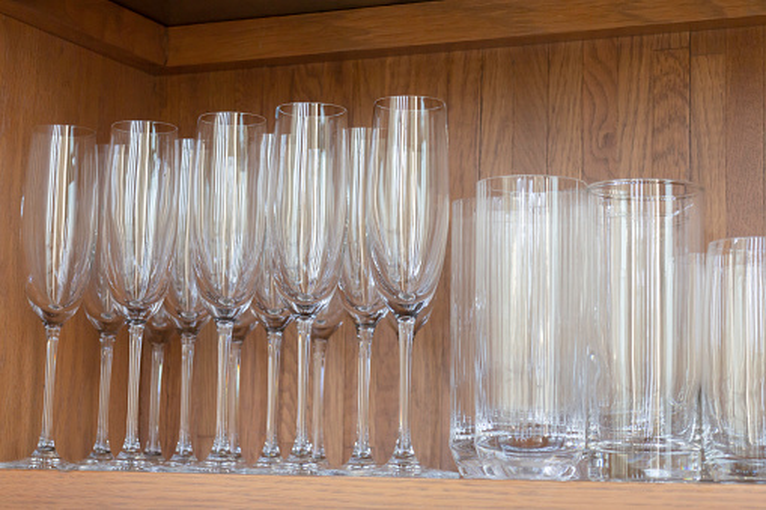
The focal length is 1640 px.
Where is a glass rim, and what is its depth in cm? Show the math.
Pixel: (644, 181)
Opposite edges: (587, 188), (703, 188)
Size in the image = 703 - 587 = 116 px
Physical size ≈ 6.7 cm
Distance = focal length × physical size / size in the image = 1640 × 6.7 / 116 = 94.7 cm
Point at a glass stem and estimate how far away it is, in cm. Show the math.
Pixel: (404, 388)
Opposite edges: (404, 459), (407, 318)
Size in the image = √((407 - 404)² + (459 - 318)²) = 141 px
Physical size ≈ 8.5 cm
Distance = focal length × physical size / size in the image = 1640 × 8.5 / 141 = 98.9 cm
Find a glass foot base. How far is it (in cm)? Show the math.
Pixel: (644, 465)
Opposite edges: (589, 465), (700, 465)
Size in the image = 700 - 589 = 111 px
Physical size ≈ 6.2 cm
Distance = focal length × physical size / size in the image = 1640 × 6.2 / 111 = 91.6 cm
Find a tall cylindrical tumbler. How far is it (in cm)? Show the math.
Pixel: (530, 327)
Opposite edges: (530, 176), (530, 477)
Size in the image = 477 - 176 = 301 px
Physical size ≈ 17.3 cm
Distance = focal length × physical size / size in the image = 1640 × 17.3 / 301 = 94.3 cm
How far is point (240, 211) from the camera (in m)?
1.02
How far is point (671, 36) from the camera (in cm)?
115.1
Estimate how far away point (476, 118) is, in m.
1.21
